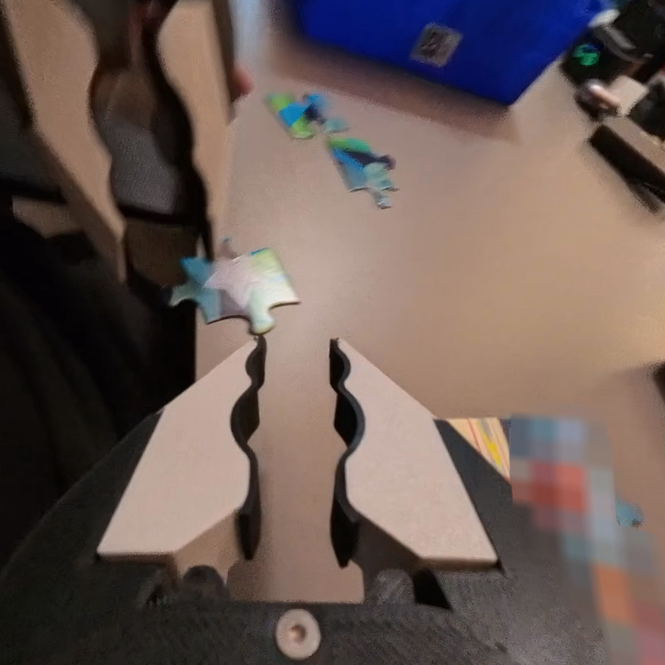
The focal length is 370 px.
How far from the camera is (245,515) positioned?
0.066 metres

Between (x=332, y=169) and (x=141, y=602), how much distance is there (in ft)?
1.006

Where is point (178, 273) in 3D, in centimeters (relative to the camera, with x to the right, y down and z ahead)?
(-9.2, -3.4, 21.9)

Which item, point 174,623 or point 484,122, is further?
point 484,122

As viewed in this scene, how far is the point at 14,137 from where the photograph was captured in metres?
0.247

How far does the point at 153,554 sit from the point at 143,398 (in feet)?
0.520

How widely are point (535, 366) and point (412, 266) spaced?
0.114 metres

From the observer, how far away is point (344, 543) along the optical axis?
0.247 ft

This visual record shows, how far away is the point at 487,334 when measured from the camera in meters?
0.281

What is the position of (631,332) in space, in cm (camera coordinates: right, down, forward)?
(26.0, 0.3, 35.8)

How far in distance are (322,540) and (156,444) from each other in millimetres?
116

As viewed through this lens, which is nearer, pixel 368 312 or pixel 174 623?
pixel 174 623

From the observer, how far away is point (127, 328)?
0.714 ft

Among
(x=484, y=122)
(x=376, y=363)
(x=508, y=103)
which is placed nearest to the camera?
(x=376, y=363)

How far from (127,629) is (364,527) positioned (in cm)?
4.0

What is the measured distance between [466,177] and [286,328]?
261 millimetres

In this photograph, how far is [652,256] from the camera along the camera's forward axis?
0.447 meters

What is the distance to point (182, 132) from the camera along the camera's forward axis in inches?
6.91

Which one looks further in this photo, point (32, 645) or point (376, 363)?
point (376, 363)

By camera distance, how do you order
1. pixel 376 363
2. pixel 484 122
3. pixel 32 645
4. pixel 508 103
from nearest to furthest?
pixel 32 645 < pixel 376 363 < pixel 484 122 < pixel 508 103

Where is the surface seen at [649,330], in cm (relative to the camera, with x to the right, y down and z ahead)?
(28.4, 0.2, 37.0)

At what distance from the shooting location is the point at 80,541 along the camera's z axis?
0.057 metres

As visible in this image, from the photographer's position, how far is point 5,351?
146 mm
